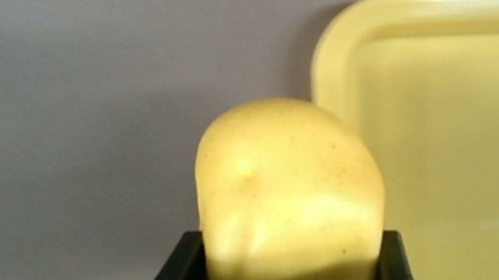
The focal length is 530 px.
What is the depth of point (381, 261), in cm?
14.1
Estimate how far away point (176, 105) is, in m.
0.27
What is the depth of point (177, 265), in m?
0.14
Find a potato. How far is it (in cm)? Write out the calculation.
Pixel: (288, 179)
Edge pixels: (206, 251), (377, 251)
Span in pixels = 377 - 206 = 171 px
Physical span: about 4.4 cm
Distance = focal length * physical span / span in pixels = 530 * 4.4 / 171 = 13.6 cm
